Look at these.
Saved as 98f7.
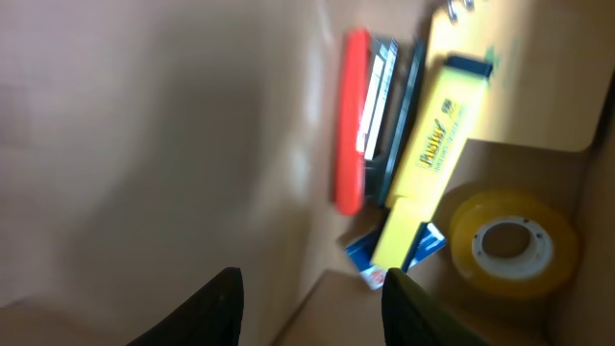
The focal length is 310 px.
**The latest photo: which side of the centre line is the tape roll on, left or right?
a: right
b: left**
a

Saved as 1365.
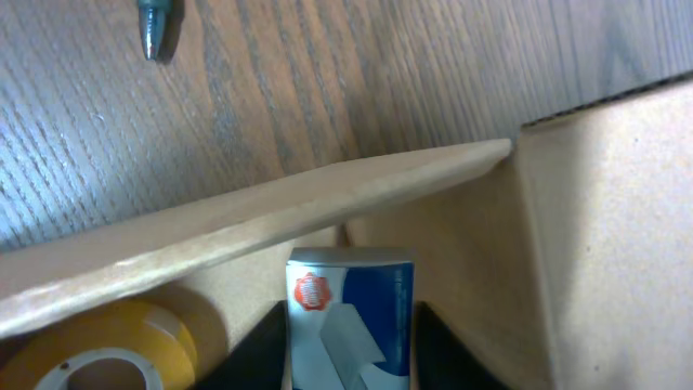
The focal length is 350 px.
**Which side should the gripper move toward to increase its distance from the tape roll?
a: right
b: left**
a

